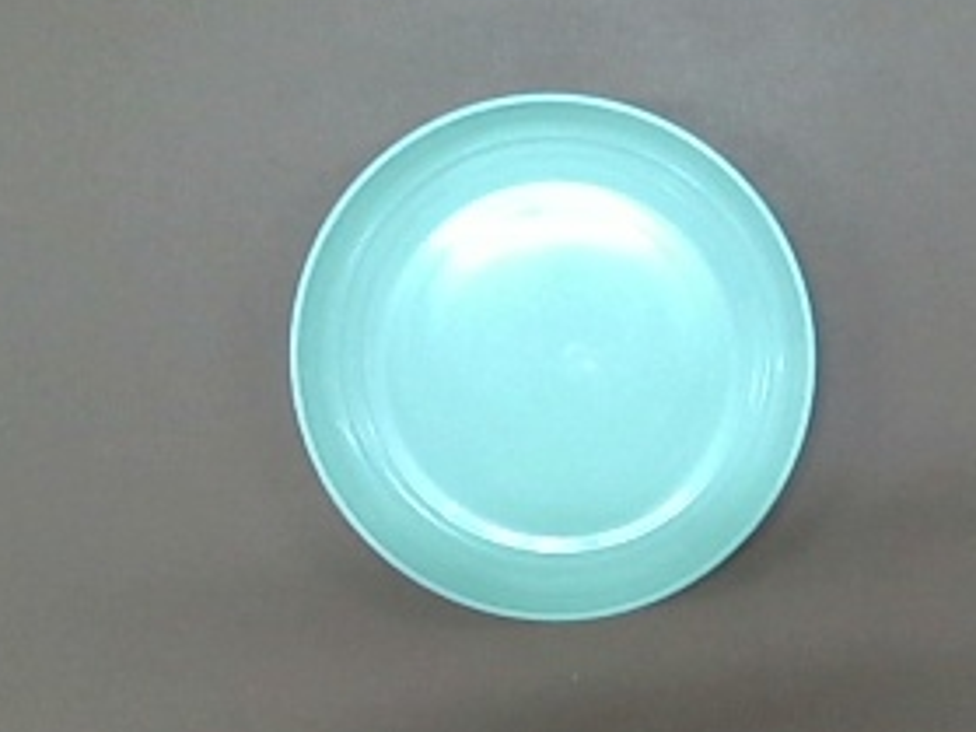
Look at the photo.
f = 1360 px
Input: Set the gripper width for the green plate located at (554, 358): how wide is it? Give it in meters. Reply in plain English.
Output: The width across the green plate located at (554, 358) works out to 0.197 meters.
